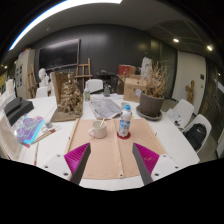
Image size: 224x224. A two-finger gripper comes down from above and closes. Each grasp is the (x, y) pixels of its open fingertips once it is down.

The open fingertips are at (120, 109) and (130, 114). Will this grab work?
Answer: No

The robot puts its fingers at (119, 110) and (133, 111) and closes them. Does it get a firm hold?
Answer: Yes

